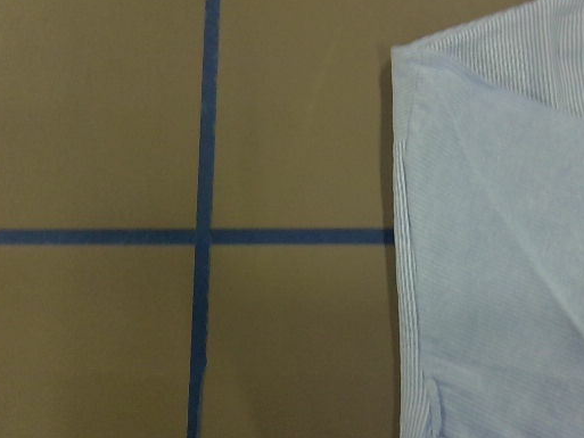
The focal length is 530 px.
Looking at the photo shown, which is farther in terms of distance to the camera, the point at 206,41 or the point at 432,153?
the point at 206,41

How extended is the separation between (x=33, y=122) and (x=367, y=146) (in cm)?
21.5

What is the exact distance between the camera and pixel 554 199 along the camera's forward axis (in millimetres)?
310

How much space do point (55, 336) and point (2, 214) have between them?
8.5 centimetres

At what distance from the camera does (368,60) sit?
339 millimetres

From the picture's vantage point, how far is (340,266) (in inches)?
12.38

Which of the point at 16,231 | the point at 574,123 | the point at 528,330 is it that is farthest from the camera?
the point at 16,231

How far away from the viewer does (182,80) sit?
348 millimetres

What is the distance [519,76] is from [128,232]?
262mm

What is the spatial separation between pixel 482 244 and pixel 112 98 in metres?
0.250

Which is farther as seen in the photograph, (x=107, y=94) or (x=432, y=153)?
(x=107, y=94)

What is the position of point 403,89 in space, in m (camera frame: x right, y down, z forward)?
(0.070, -0.081, 0.331)

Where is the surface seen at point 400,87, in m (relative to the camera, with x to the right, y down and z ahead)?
(0.068, -0.083, 0.332)

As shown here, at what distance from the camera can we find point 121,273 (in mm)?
327

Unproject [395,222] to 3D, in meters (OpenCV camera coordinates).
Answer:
(0.061, 0.002, 0.312)

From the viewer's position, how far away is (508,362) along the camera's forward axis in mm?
293

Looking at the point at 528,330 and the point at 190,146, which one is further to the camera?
the point at 190,146

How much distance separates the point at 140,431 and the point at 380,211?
19.1cm

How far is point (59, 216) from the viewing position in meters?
0.338

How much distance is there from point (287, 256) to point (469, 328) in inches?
4.48

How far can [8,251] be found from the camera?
336 millimetres

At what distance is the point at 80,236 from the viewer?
0.334 meters

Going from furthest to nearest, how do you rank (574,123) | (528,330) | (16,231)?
(16,231), (574,123), (528,330)
